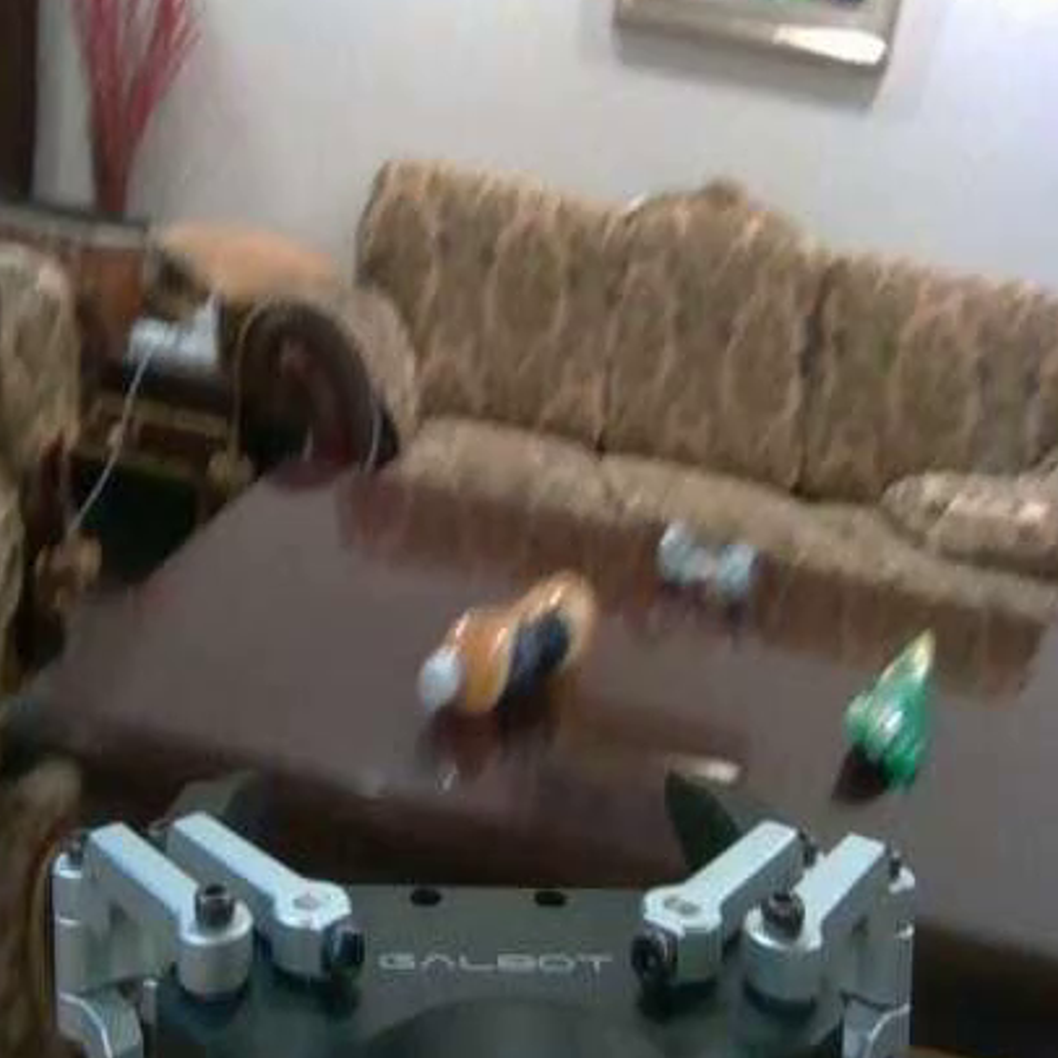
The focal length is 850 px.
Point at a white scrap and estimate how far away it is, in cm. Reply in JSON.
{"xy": [707, 561], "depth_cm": 118.4}
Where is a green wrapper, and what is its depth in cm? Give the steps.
Pixel: (889, 712)
Edge pixels: (848, 708), (928, 714)
Span in the image = sqrt((928 - 848)^2 + (714 - 708)^2) = 80 px
Actual span: about 7.6 cm
Distance from the camera = focal length * actual span / span in the image = 850 * 7.6 / 80 = 80.8 cm
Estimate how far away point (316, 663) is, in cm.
79.3
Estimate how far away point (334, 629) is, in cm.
86.9
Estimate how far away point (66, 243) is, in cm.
201.4
